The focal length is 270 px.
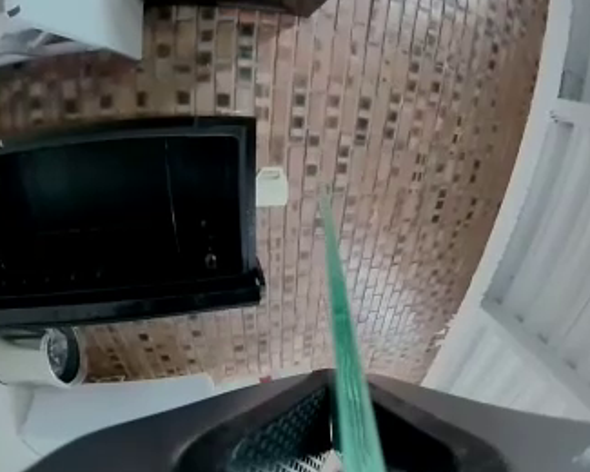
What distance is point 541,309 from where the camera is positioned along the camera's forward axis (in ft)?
4.54

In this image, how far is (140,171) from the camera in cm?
56.1

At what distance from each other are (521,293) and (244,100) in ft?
6.85

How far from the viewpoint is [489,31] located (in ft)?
2.69

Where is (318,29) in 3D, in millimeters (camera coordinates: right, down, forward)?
(58, -643, 738)

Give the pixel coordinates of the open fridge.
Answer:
[71, 224]

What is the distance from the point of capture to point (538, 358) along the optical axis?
1.28m

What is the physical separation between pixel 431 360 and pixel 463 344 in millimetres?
482

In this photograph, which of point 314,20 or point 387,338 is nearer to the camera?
point 314,20

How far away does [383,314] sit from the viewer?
142.8 cm

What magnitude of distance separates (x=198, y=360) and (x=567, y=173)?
2.36 metres

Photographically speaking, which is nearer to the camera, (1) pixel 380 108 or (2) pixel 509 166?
(1) pixel 380 108

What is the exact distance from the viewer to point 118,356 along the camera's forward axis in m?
1.12

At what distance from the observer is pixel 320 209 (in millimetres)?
1033

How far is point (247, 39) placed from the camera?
0.71m

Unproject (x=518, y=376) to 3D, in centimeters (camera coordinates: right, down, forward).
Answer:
(165.1, 106.8, 150.8)

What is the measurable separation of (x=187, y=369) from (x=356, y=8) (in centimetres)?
166.7

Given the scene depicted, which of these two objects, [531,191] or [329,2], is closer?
[329,2]
